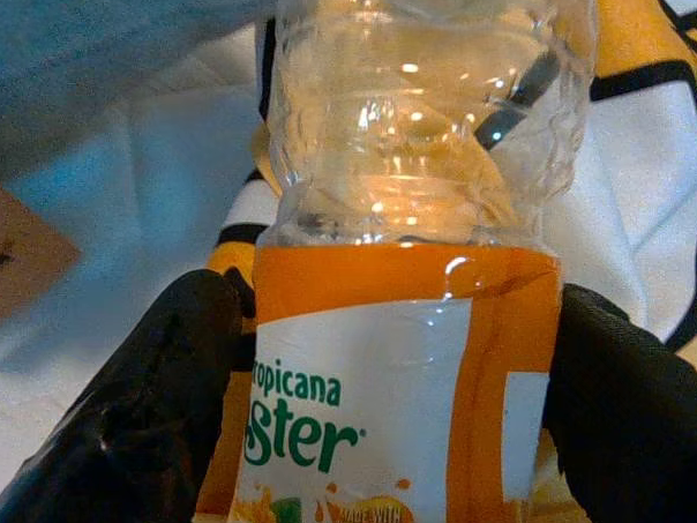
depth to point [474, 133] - 8.2 centimetres
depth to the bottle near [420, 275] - 6.9 centimetres
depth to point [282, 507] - 7.0 centimetres
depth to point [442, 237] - 7.3 centimetres
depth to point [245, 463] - 7.5 centimetres
